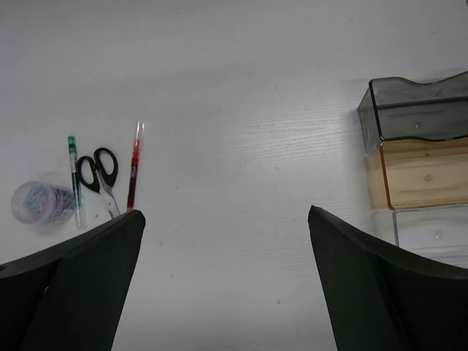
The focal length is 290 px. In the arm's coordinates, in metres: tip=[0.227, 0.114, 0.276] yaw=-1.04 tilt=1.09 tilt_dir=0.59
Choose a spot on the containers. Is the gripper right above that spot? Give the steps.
Containers: pixel (420, 172)
Spot straight below the gripper: (257, 229)
Gap right in the image ≈ 0.219 m
Gap up in the image ≈ 0.070 m
Image right, in the arm's axes = (cos(yaw), sin(yaw)) = (cos(-1.04), sin(-1.04)) = (0.506, -0.862)
Image up, in the arm's axes = (-sin(yaw), cos(yaw)) = (0.862, 0.506)
Move = gap right * image right + gap up * image up = 0.219 * (0.506, -0.862) + 0.070 * (0.862, 0.506) = (0.171, -0.153) m
Target = tip + move = (0.227, 0.114) + (0.171, -0.153) = (0.398, -0.039) m
Distance to move = sqrt(0.171^2 + (-0.153)^2) = 0.229 m
Lined up (within 0.02 m)? 0.229 >= 0.02, so no
